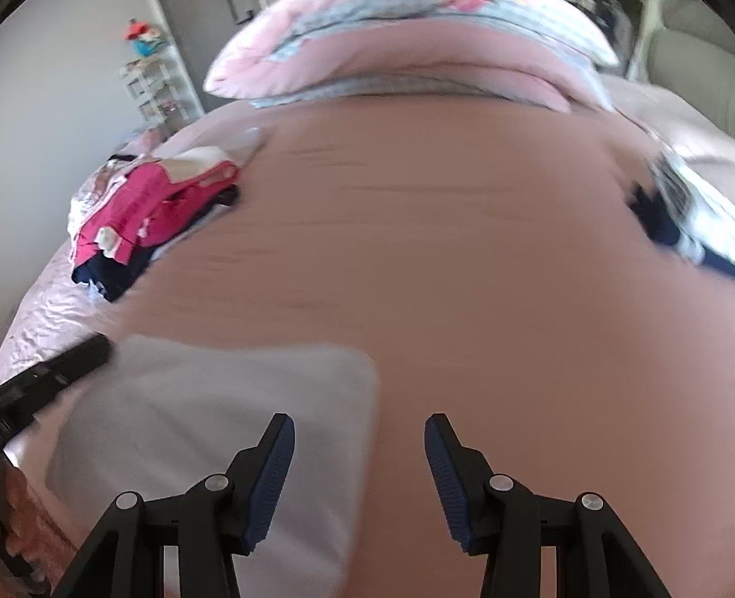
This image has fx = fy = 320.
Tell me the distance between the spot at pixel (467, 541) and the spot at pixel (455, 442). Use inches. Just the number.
1.3
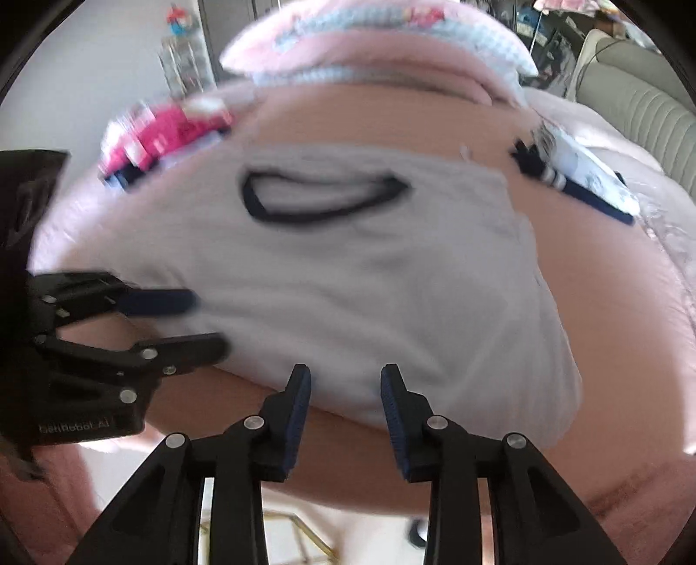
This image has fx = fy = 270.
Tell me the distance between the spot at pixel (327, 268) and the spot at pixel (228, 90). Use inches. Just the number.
46.7
